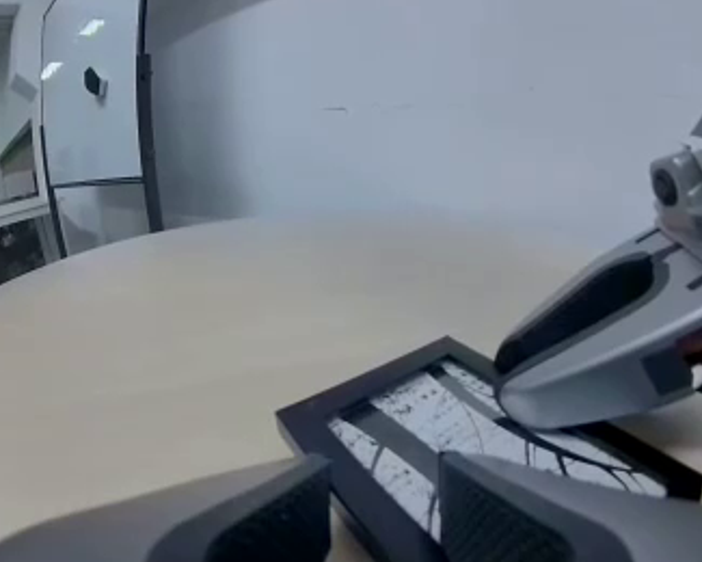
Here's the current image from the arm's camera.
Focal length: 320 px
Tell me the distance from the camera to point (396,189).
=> Depth: 75.9 centimetres.
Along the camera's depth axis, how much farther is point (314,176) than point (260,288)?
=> Something like 53.6 centimetres.
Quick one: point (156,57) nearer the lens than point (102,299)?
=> no
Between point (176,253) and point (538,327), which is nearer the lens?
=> That would be point (538,327).
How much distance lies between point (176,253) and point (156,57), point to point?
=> That's roughly 121.8 centimetres.
